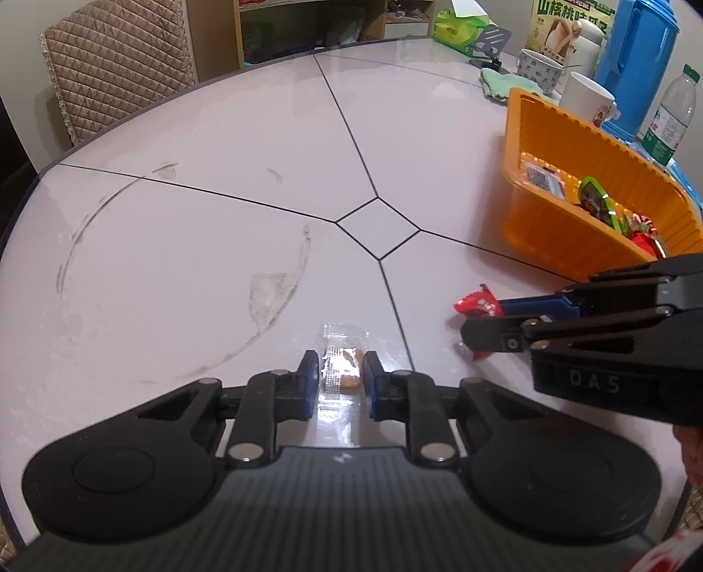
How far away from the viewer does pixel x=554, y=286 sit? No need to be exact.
22 cm

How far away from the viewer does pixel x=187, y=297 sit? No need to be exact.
20 cm

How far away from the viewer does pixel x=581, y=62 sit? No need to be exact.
40 cm

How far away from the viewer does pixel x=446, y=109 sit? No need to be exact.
36 cm

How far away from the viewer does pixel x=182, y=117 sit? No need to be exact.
33 cm

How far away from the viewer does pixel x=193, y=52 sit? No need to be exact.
93 cm

